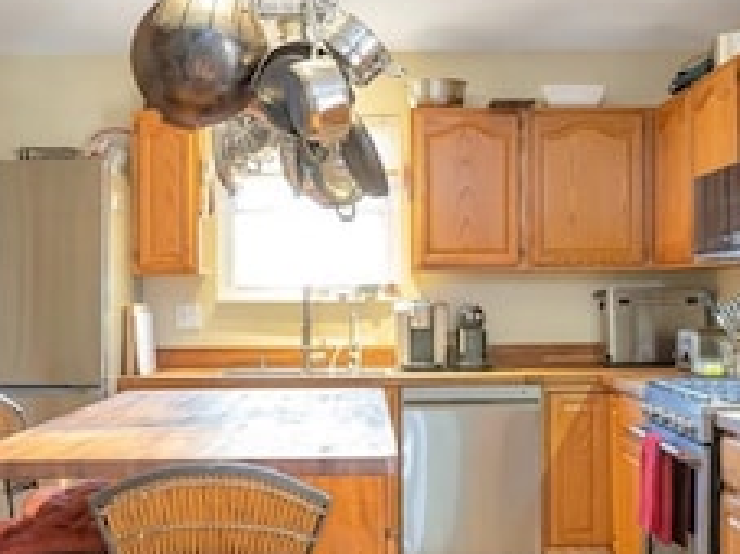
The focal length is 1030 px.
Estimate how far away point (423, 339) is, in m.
5.035
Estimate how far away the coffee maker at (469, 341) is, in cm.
509.0
